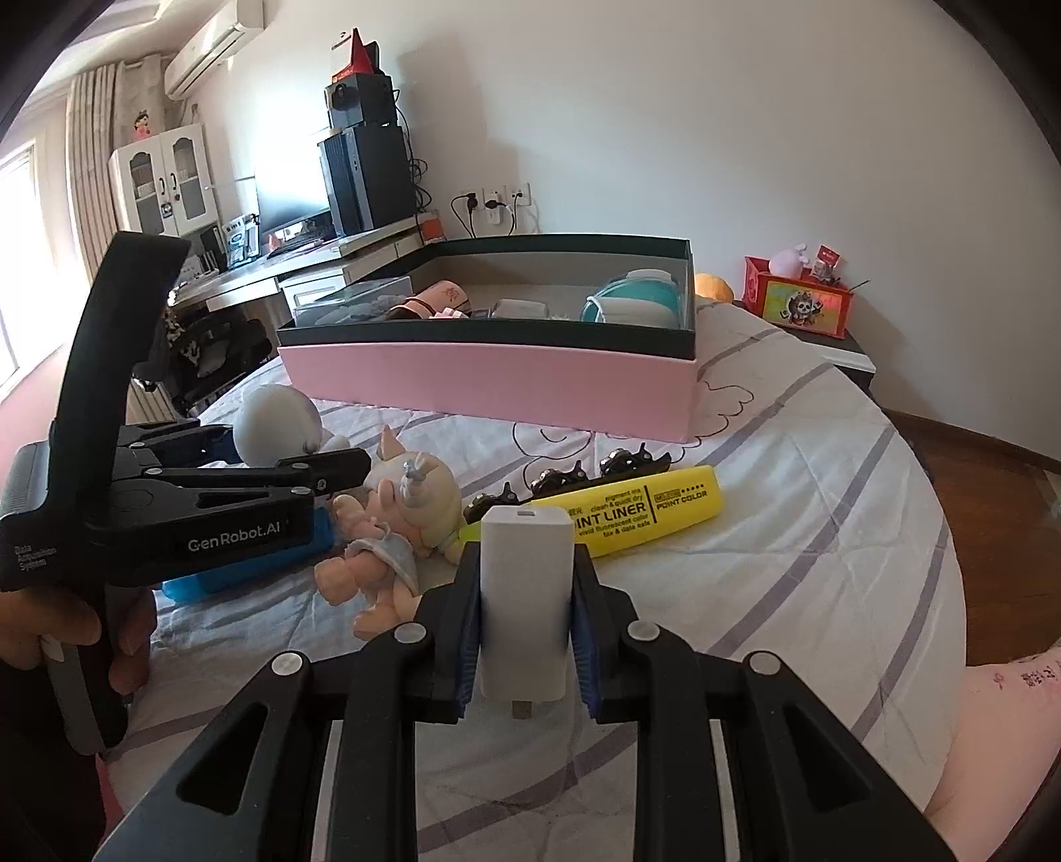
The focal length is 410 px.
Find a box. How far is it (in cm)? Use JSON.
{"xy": [613, 378], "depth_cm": 18.6}
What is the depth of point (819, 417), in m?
0.191
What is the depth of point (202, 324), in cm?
129.4
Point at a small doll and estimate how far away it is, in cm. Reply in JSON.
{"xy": [406, 516], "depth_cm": 14.1}
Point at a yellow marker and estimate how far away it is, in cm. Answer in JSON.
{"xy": [628, 513], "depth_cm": 14.5}
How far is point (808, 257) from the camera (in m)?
0.974
